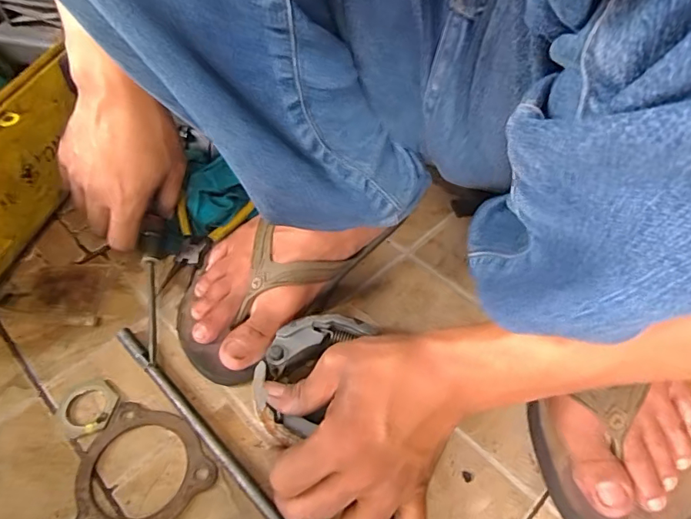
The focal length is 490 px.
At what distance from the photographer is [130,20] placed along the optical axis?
0.189 m

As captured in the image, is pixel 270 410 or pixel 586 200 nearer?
pixel 586 200

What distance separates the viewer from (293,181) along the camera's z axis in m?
0.282

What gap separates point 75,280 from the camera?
0.419 metres

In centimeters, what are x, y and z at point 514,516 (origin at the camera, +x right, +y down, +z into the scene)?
(10.8, 16.4, 31.8)

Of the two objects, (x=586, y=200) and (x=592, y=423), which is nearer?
(x=586, y=200)

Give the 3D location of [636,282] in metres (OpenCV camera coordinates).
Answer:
(0.070, 0.006, 0.121)

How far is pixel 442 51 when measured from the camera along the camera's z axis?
306 mm

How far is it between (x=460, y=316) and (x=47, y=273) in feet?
1.180

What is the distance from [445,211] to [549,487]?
0.857 ft

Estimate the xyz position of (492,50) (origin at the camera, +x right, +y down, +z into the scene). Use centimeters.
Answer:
(6.7, -9.5, 23.1)

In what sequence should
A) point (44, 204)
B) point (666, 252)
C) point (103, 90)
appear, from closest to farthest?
point (666, 252) < point (103, 90) < point (44, 204)

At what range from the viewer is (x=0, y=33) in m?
0.517

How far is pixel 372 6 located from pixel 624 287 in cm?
20.0

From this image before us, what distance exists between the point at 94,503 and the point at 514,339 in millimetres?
281

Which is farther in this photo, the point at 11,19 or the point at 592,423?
the point at 11,19

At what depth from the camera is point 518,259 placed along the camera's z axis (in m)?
0.260

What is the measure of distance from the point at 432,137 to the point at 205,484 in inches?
10.99

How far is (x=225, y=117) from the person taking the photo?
0.777 ft

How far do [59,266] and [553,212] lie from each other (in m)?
0.425

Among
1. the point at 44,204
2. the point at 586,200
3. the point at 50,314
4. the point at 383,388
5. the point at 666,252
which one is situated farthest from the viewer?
the point at 44,204

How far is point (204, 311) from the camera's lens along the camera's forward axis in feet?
1.266

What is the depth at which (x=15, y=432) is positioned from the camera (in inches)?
13.39
